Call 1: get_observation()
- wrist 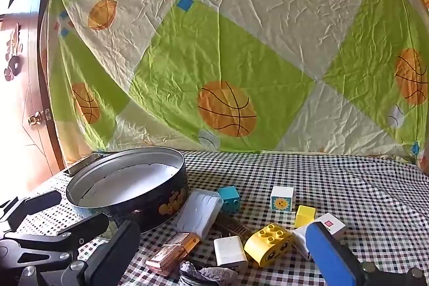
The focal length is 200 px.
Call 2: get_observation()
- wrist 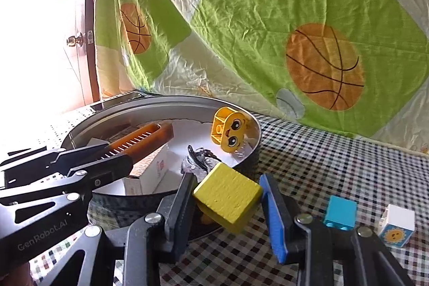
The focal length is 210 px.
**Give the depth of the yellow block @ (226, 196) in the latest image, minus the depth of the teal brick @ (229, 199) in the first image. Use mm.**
-235

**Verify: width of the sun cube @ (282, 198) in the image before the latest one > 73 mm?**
No.

